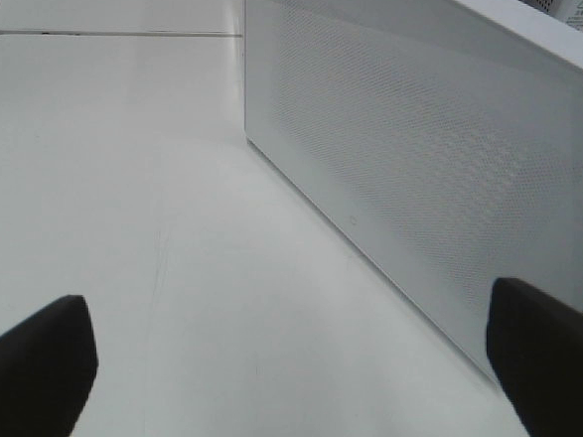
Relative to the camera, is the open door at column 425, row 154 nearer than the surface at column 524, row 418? No
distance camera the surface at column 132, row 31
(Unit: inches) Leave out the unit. 26.8
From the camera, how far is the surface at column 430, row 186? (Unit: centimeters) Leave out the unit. 33.9
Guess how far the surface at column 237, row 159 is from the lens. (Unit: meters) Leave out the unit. 0.533
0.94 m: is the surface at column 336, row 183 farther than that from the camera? No
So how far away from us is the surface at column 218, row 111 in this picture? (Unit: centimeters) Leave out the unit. 58.2
